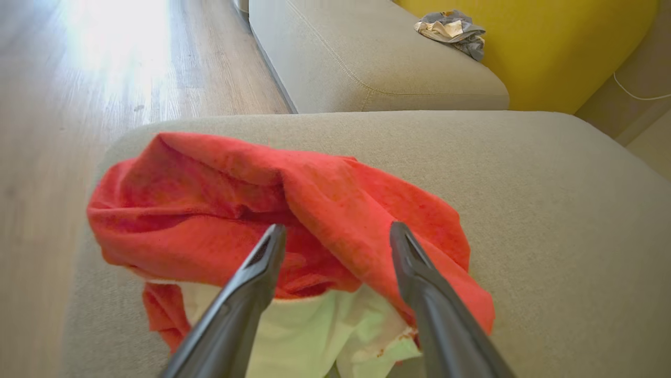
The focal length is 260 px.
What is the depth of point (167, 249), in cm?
12.8
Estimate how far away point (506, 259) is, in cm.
27.5
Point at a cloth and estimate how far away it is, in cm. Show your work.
Position in the image: (448, 27)
Endpoints: (425, 15), (483, 43)
Span in pixels = √((483 - 425)² + (43 - 15)²) = 64 px
True span ≈ 18.7 cm
Distance = focal length × true span / span in pixels = 260 × 18.7 / 64 = 76.0 cm
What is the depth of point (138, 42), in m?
1.133
